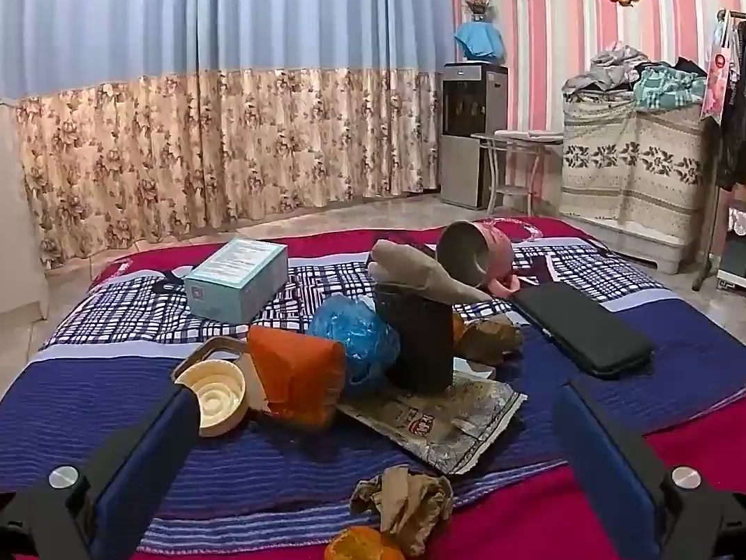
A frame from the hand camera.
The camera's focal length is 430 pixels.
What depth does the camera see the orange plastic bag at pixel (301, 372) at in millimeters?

254 mm.

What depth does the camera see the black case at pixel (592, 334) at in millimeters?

358 mm.

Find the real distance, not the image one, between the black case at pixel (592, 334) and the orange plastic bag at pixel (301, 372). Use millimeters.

266 mm.

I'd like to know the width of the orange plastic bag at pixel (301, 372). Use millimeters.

58 mm.

